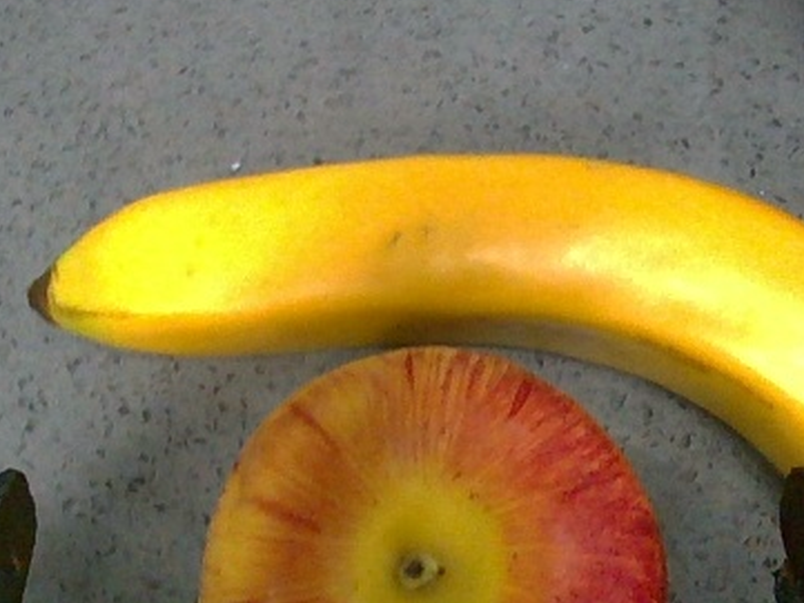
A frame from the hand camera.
Compared with the jaws, is the banana at (535,274) on the left or the right?
a. right b. left
Answer: a
To center the apple at (435,586) on the gripper's axis, what sideways and vertical motion is required?
Answer: 7 mm to the right, then 17 mm down
Teleop check — nudging the hand 50 mm forward, would it still be short of the banana at (535,274)?
a. No b. Yes
Answer: b
From the camera, how far is the apple at (435,586)?
a. 111 mm b. 183 mm c. 301 mm
Answer: a
